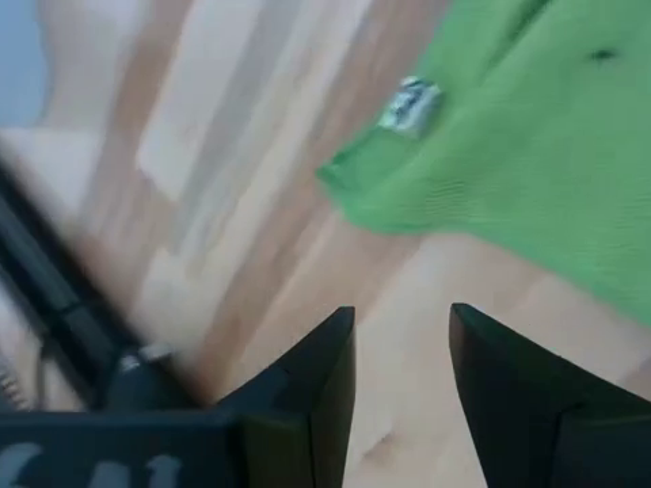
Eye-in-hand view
Measured from the camera, the farther of point (126, 229) and the tag at (407, 103) is point (126, 229).
Point (315, 293) has a depth from the camera of 8.6 inches.
Seen from the camera, point (440, 385) lies at a depth of 7.4 inches.
Taking depth into account, the tag at (407, 103) and point (440, 385) are 4.7 inches apart.
Relative to the camera, point (107, 366) sits at a depth of 11.5 inches.
